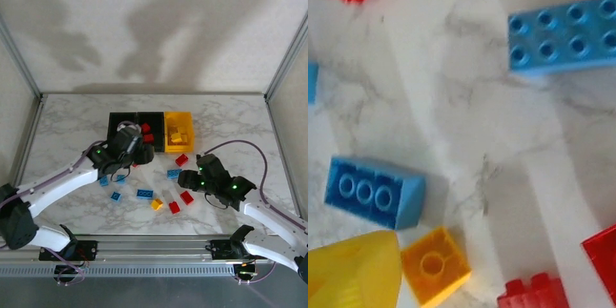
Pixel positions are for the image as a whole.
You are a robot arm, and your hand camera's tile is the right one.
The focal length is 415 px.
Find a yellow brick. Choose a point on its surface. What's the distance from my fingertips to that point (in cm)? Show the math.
Where the fingertips would meet: at (514, 254), depth ≈ 9.3 cm
Yellow brick: at (433, 264), depth ≈ 22.6 cm
Forward = object depth - fingertip depth = 22.6 - 9.3 = 13.3 cm
Right of the fingertips ≈ -4.3 cm
Down from the fingertips ≈ 5.7 cm
Distance = √(forward² + right² + down²) = √(13.3² + (-4.3)² + 5.7²) = 15.1 cm
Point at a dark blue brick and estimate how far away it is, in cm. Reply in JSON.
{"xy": [375, 194], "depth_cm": 24.7}
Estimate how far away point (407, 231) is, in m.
0.258
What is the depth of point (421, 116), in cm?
26.4
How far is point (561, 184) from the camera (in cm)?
21.6
